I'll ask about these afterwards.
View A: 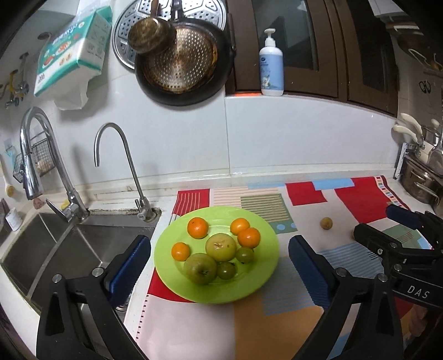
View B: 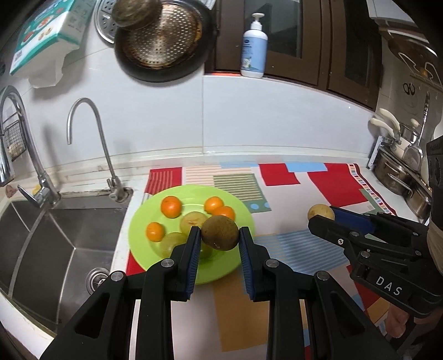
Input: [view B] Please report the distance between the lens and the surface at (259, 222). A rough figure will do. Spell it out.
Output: thirty-two centimetres
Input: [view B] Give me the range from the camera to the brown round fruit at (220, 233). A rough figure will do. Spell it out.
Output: eleven centimetres
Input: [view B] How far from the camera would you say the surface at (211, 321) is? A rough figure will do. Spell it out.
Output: seventeen centimetres
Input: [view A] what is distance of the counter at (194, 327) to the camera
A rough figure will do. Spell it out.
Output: seventeen centimetres
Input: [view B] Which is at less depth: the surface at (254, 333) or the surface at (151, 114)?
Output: the surface at (254, 333)
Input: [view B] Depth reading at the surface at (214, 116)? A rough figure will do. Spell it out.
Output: forty centimetres
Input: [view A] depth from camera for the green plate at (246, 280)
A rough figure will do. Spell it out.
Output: twenty-three centimetres
